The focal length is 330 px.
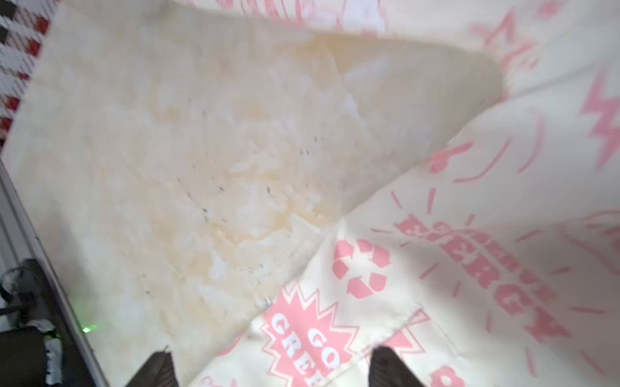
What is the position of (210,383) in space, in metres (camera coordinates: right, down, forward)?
(-0.066, 0.116, 0.211)

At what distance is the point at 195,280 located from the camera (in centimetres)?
22.4

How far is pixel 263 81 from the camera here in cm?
21.3

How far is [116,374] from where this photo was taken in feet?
0.830

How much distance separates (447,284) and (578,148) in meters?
0.066

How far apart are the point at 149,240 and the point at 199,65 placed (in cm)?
13.3

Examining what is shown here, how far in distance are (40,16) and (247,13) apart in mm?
346

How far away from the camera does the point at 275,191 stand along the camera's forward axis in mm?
202

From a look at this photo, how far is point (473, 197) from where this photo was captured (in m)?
0.144

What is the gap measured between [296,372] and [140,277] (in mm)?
150

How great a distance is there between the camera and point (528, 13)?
0.447 ft

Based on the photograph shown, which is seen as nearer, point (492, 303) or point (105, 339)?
point (492, 303)

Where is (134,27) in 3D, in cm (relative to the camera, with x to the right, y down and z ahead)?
(-16.1, -14.2, 28.3)

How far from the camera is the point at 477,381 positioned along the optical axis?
14.6cm

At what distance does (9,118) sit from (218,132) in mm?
394

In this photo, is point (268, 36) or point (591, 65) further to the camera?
point (268, 36)

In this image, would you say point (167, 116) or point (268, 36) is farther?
point (167, 116)

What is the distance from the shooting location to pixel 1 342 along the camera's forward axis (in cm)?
24.2

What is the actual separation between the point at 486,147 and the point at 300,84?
10.6cm

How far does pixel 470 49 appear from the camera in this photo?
158 mm

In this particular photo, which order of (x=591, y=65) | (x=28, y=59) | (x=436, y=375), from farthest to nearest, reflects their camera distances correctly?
1. (x=28, y=59)
2. (x=436, y=375)
3. (x=591, y=65)

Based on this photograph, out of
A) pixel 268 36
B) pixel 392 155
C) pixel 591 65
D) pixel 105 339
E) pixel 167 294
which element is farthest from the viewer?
pixel 105 339

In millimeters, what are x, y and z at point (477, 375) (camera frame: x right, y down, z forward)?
(67, 69, 146)
